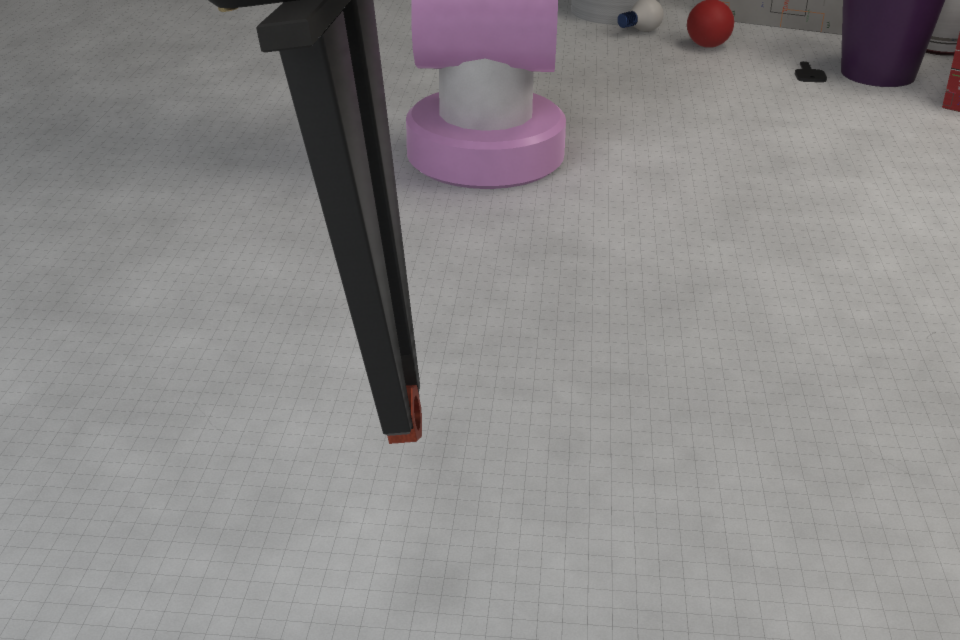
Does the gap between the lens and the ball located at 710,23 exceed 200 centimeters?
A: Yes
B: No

B

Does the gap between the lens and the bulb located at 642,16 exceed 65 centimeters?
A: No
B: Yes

B

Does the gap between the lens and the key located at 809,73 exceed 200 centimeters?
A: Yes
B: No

B

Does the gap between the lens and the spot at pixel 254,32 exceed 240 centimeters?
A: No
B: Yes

A

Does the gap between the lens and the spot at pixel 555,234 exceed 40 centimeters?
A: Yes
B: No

A

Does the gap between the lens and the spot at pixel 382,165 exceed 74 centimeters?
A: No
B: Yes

A

